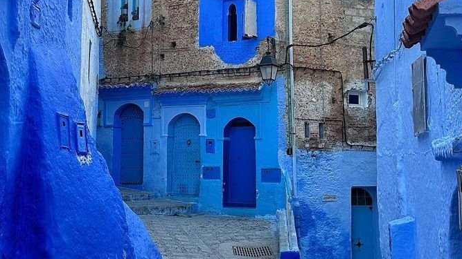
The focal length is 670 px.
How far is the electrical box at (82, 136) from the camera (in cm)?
720.7
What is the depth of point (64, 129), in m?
6.906
